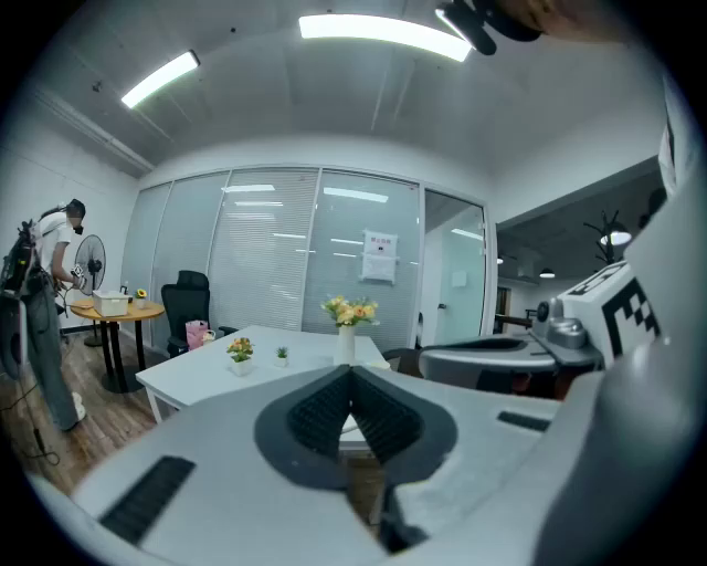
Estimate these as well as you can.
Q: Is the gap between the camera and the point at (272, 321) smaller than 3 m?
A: yes
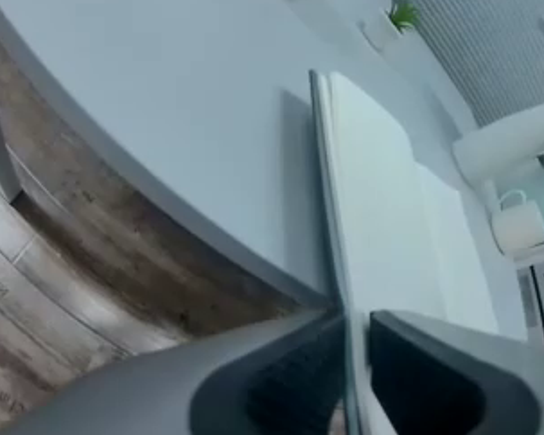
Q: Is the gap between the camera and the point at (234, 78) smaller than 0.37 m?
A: yes
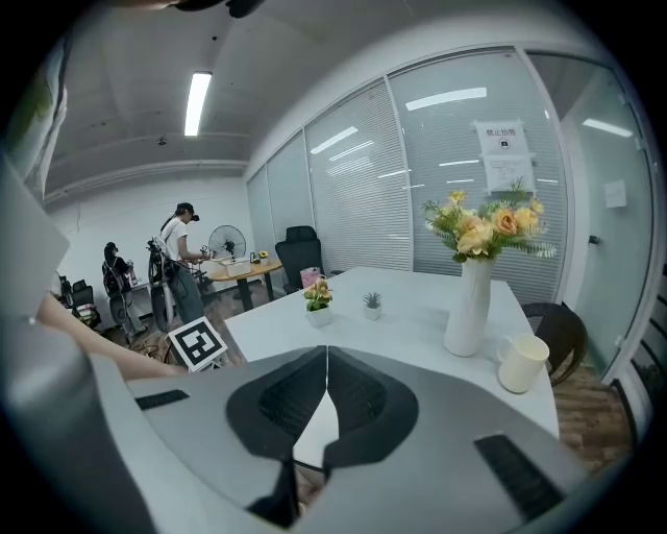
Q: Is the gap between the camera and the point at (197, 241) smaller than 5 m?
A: yes
